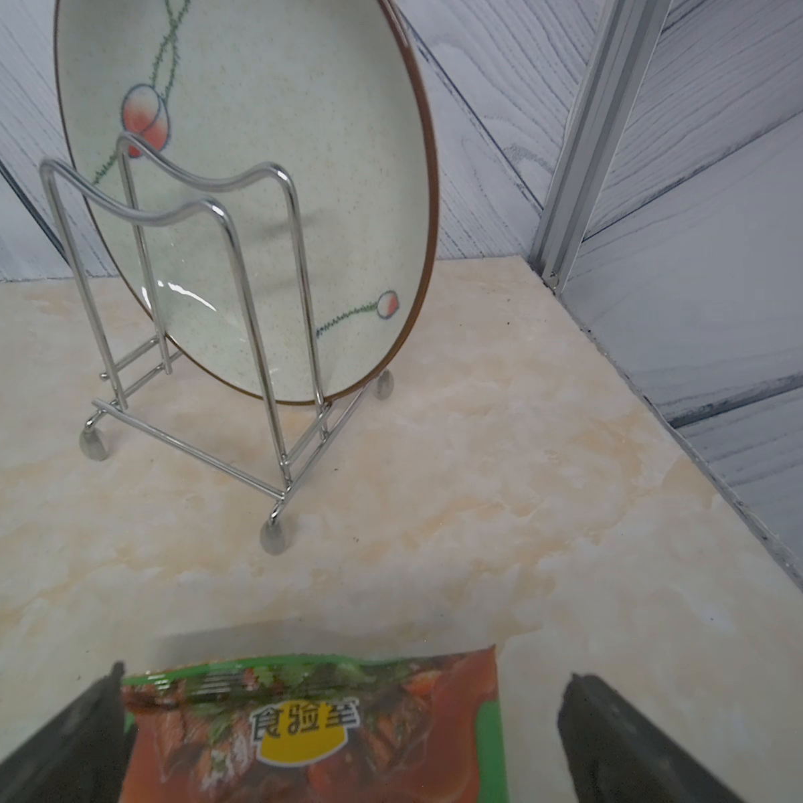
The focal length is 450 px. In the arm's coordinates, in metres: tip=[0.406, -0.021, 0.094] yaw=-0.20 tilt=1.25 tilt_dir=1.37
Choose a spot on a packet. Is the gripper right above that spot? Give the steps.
Packet: at (314, 737)
Spot straight below the gripper: (348, 737)
Gap right in the image ≈ -0.009 m
Gap up in the image ≈ 0.001 m
Image right, in the arm's axes = (cos(yaw), sin(yaw)) = (cos(-0.20), sin(-0.20)) = (0.980, -0.199)
Image up, in the arm's axes = (-sin(yaw), cos(yaw)) = (0.199, 0.980)
Move = gap right × image right + gap up × image up = -0.009 × (0.980, -0.199) + 0.001 × (0.199, 0.980) = (-0.009, 0.003) m
New position = tip + move = (0.406, -0.021) + (-0.009, 0.003) = (0.397, -0.018) m
Distance to move = √((-0.009)² + 0.003²) = 0.009 m
Lined up (within 0.02 m)? 0.009 < 0.02, so yes
